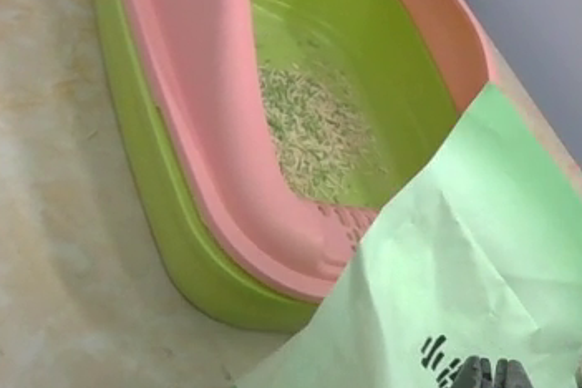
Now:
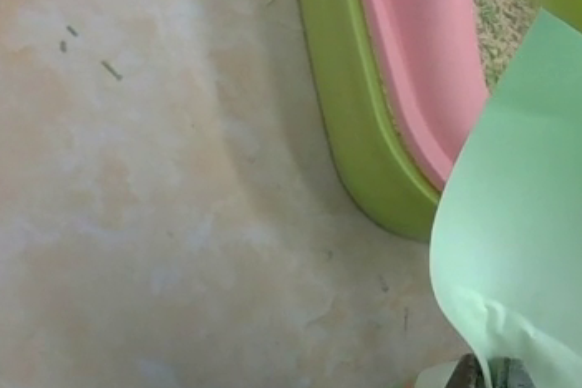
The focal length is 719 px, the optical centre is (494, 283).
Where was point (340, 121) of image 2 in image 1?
[163, 230]
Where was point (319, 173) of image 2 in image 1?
[151, 280]
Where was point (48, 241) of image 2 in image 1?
out of view
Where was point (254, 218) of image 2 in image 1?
[87, 327]
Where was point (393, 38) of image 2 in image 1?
[196, 151]
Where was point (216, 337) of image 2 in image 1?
out of view
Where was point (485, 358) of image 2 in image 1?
on the gripper
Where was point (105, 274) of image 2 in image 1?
out of view
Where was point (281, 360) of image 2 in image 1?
out of view
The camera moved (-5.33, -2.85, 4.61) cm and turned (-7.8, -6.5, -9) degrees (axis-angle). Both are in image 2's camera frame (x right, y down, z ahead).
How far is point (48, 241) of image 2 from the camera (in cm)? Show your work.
Same point in image 1: out of view, so can't triangulate
Depth by eye ~ 30.4 cm
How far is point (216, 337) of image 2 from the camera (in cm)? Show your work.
Same point in image 1: out of view, so can't triangulate
Depth by eye ~ 33.9 cm
